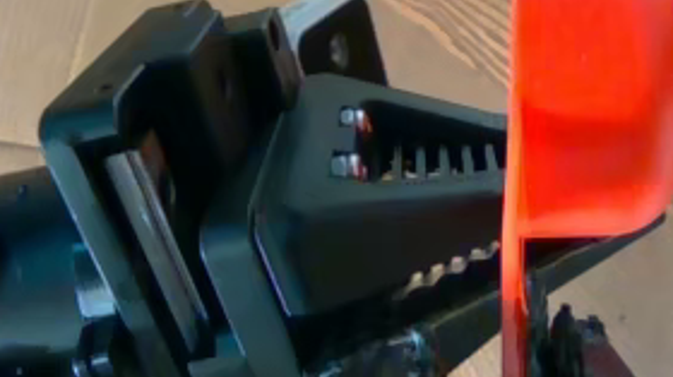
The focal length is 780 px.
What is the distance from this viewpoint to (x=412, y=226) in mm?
138

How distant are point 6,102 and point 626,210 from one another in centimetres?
73.9

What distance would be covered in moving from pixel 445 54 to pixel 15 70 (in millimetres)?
408

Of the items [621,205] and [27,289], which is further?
[27,289]

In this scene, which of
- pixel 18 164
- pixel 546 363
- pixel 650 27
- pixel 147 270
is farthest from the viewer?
pixel 18 164

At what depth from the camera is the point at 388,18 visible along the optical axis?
0.691m

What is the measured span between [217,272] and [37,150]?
72.5cm

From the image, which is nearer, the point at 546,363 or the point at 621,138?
the point at 546,363

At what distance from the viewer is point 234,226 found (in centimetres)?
13.3

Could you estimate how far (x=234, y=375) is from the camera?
145mm

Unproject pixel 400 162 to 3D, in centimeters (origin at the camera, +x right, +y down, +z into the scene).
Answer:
(1.4, -0.6, 17.0)

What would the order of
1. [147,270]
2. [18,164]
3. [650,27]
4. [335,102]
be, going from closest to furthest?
[650,27] < [147,270] < [335,102] < [18,164]

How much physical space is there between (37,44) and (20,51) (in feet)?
0.051

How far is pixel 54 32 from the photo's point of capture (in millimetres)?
754

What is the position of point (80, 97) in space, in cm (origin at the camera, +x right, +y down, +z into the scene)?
(-4.0, -1.5, 13.3)

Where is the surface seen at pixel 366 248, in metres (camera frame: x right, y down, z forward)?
(0.006, 0.010, 0.137)

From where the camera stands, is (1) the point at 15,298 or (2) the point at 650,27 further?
(1) the point at 15,298

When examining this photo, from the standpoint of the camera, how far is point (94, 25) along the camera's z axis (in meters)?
0.761

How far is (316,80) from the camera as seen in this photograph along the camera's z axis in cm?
18.4

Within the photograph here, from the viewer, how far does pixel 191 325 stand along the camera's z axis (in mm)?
147

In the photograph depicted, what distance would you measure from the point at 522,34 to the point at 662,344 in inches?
12.17

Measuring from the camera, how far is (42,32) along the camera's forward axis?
2.466ft
